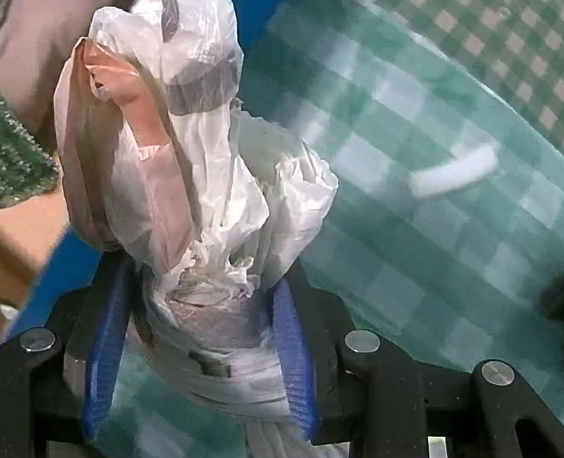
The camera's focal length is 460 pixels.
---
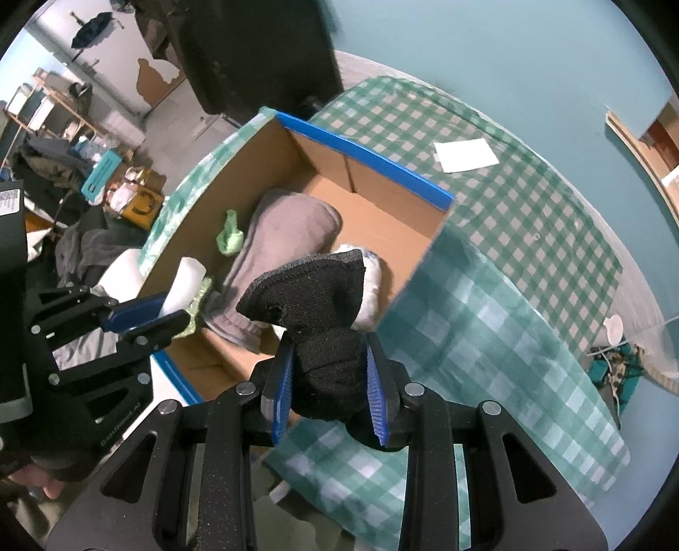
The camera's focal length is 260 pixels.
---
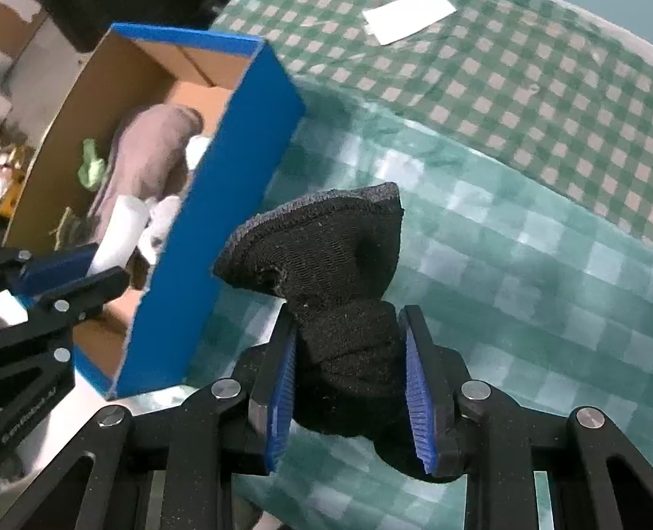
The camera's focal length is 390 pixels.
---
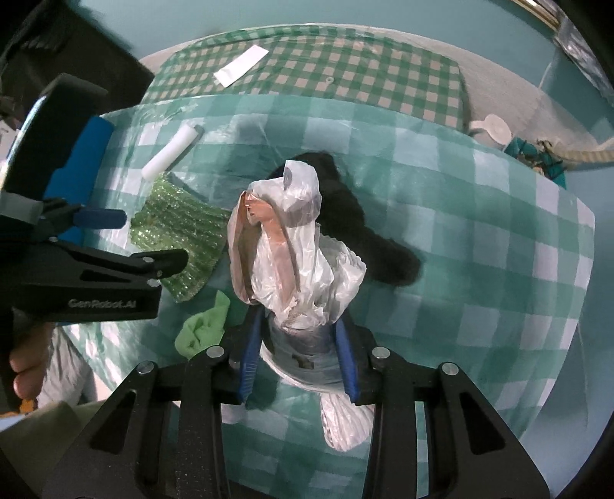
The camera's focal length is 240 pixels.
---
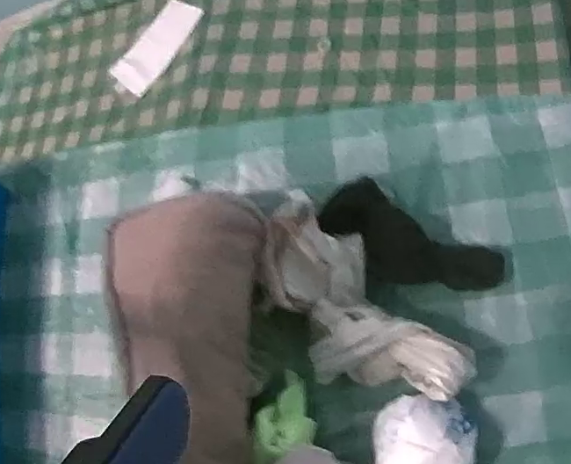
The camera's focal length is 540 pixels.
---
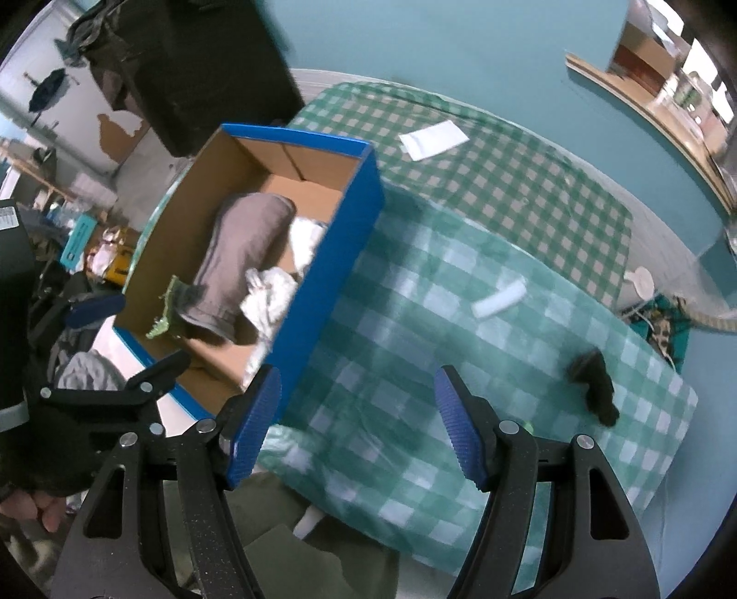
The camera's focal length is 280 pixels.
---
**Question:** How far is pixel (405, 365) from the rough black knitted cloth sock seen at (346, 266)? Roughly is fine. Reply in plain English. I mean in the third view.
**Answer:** About 3cm.

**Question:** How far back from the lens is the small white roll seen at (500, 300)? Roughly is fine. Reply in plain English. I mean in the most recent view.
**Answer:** Roughly 28cm.

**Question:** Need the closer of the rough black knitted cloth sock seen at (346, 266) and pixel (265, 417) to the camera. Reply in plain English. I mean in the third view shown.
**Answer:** Looks like pixel (265, 417).

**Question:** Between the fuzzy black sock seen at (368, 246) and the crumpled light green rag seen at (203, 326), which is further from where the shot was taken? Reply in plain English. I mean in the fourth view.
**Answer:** The crumpled light green rag, by depth.

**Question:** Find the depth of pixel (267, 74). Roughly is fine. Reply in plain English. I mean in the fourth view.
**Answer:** The camera is 56cm from pixel (267, 74).

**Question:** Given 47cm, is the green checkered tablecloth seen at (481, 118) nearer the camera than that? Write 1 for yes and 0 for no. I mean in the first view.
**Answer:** 1

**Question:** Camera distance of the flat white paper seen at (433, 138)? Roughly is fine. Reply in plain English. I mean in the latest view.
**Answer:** It's about 74cm away.

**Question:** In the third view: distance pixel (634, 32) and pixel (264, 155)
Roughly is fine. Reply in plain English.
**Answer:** Approximately 83cm.

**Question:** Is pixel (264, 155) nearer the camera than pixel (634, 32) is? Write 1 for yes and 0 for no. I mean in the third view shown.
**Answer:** 1

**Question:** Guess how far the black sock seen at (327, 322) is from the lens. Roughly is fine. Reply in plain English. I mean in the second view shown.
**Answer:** 10cm, roughly.

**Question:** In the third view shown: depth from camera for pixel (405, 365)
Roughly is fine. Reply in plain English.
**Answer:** Pixel (405, 365) sits about 10cm away.

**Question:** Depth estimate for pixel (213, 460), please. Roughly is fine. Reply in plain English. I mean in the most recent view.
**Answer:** Pixel (213, 460) sits about 7cm away.

